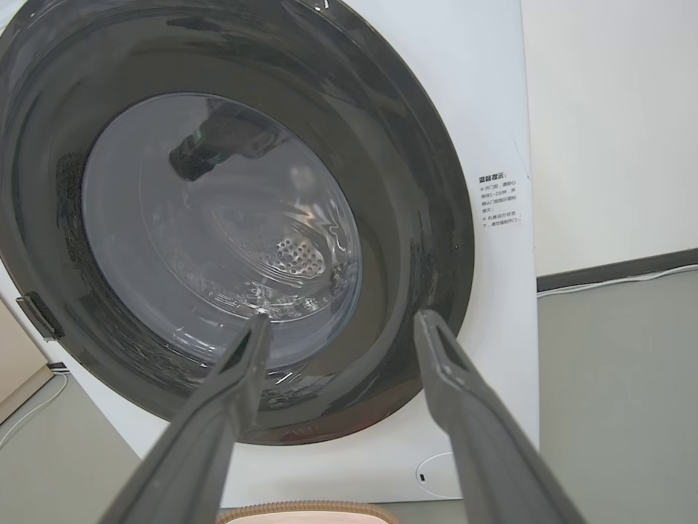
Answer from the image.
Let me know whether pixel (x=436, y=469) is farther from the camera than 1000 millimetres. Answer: No.
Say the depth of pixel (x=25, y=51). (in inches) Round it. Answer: ~10 inches.
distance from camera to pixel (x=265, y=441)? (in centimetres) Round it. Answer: ~45 centimetres.
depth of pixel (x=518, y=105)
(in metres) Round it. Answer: ~0.27 metres.
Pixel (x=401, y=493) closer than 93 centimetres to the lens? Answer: Yes.
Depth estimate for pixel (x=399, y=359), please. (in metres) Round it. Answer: ~0.35 metres.
